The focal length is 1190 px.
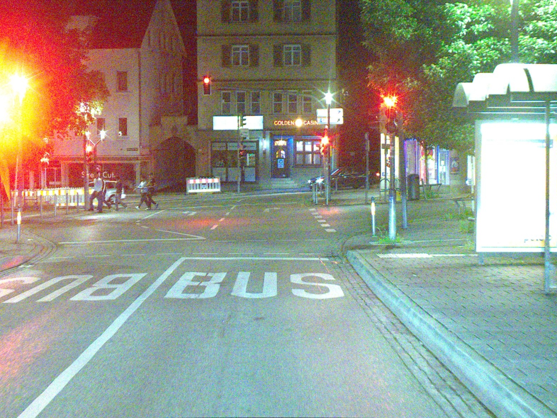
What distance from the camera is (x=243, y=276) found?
17881 mm

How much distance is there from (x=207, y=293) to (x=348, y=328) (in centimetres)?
380

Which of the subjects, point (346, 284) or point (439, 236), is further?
point (439, 236)

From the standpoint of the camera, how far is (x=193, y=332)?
38.4 feet

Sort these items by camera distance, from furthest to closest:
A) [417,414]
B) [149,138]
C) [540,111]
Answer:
[149,138], [540,111], [417,414]

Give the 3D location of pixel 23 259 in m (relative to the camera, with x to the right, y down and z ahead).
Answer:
(-4.64, 0.92, 21.67)

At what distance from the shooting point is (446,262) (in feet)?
62.3

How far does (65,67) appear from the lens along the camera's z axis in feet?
170

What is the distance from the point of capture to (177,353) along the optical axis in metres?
10.4

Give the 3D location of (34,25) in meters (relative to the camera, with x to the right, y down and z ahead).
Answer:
(-10.72, -7.99, 52.22)

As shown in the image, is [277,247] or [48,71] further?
[48,71]

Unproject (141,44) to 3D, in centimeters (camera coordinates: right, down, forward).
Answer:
(-908, -1083, 7906)

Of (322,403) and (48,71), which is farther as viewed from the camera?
(48,71)

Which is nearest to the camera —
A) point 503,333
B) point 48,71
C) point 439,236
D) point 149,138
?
point 503,333

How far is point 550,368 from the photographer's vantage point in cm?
861

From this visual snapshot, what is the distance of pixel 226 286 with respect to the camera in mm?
16494

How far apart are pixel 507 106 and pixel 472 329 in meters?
5.13

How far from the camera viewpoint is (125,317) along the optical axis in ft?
42.2

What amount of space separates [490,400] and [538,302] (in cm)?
504

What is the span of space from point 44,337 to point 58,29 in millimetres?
43952

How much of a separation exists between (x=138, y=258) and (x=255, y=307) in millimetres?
8573

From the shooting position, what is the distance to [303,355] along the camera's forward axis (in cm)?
1036

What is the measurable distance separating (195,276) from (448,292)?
16.3ft
